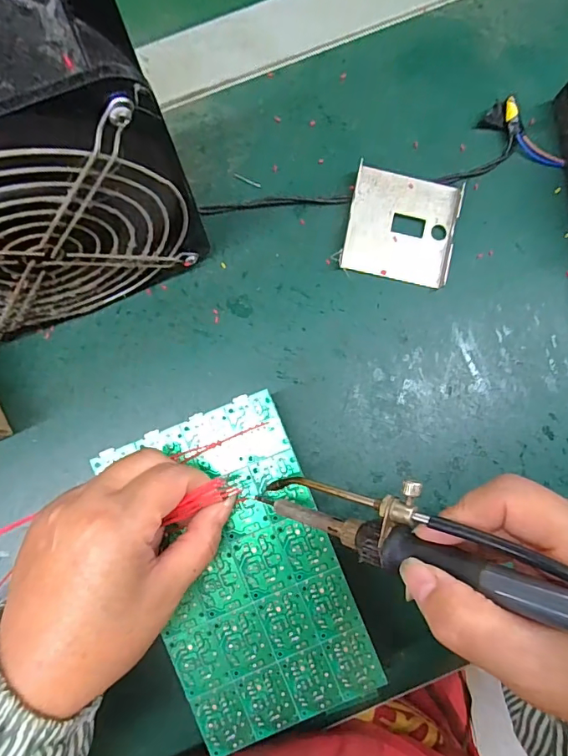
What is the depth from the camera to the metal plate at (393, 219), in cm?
30.0
